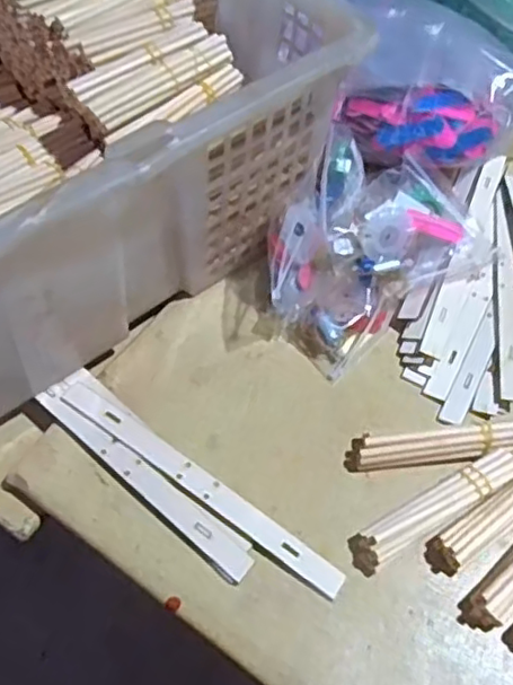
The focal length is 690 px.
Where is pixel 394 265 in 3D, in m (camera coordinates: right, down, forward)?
(0.091, -0.051, 0.453)

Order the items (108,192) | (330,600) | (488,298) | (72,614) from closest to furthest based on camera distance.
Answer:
(108,192) < (330,600) < (488,298) < (72,614)

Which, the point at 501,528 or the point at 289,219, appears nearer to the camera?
the point at 501,528

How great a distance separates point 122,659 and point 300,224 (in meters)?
0.776

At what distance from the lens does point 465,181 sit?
1.724ft

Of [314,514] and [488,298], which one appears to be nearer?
[314,514]

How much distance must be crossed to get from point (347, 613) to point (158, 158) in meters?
0.258

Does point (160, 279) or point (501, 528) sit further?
point (160, 279)

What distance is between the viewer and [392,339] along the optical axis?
466 millimetres

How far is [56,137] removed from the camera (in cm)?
45.6

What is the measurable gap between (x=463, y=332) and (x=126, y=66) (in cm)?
28.0

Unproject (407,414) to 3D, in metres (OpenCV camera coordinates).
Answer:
(0.096, 0.045, 0.438)

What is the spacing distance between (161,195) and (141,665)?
81.1 centimetres

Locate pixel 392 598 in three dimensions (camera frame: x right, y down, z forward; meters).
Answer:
(0.075, 0.139, 0.387)

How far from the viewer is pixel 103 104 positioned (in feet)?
1.358

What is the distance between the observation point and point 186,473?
1.349 ft

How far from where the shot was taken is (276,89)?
0.340 meters

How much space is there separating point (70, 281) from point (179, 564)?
6.49 inches

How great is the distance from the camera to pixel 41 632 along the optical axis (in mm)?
1049

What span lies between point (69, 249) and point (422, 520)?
0.787ft

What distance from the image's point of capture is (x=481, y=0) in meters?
0.524

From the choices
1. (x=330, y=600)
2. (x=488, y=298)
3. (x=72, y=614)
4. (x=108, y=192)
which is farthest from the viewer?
(x=72, y=614)

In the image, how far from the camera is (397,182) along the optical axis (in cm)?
48.1
